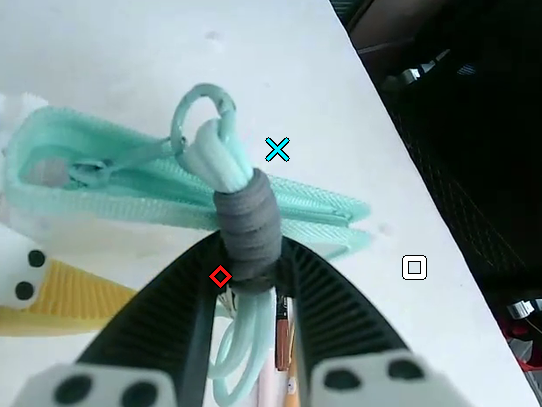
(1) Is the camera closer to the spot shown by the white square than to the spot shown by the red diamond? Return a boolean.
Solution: False
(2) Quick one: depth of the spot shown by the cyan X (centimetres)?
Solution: 42.9 centimetres.
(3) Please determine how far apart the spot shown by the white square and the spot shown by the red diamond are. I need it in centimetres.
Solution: 37.9 centimetres.
